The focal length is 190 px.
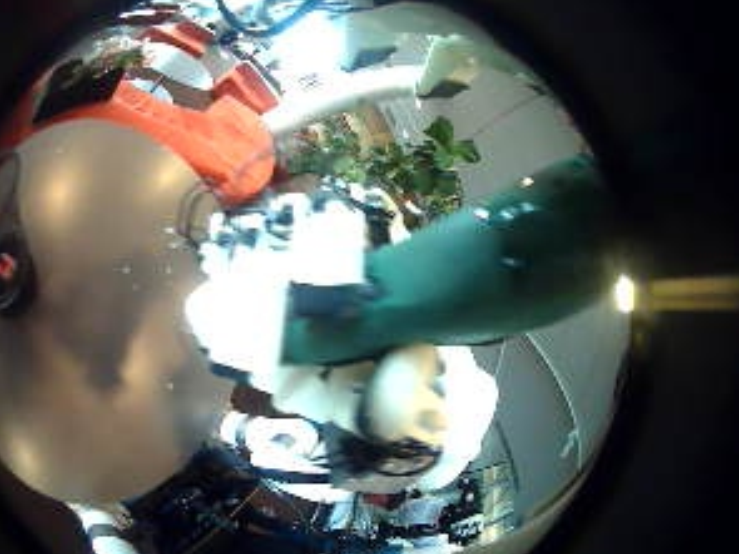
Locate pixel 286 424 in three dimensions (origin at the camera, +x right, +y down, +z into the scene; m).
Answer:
(-0.156, 0.326, 0.304)

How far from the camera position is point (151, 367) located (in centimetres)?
16.2

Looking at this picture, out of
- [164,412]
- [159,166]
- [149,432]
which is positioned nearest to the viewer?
[149,432]

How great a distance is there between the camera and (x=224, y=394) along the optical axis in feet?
1.05

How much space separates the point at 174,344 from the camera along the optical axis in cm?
23.0

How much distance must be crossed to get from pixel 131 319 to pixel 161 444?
0.900 ft

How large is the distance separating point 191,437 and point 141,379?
18.5 cm

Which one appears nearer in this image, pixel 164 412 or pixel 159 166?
pixel 164 412

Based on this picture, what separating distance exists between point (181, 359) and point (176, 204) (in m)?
0.42

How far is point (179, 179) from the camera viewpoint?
32.4cm

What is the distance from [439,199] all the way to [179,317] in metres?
1.64

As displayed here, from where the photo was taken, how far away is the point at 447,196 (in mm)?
1404

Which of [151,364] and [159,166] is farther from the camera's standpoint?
[159,166]

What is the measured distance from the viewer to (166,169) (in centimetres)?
27.9

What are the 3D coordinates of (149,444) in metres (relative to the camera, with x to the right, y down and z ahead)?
(-0.370, 0.312, 0.082)

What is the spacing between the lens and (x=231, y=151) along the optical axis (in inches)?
42.54

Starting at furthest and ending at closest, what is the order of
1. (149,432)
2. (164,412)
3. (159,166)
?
(159,166) → (164,412) → (149,432)

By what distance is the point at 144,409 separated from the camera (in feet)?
0.36

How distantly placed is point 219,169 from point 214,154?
0.308ft

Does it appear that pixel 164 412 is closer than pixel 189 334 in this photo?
Yes

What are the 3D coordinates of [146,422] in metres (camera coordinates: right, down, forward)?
(-0.378, 0.266, 0.103)

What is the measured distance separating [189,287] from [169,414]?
311 millimetres

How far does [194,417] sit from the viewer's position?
0.21 metres
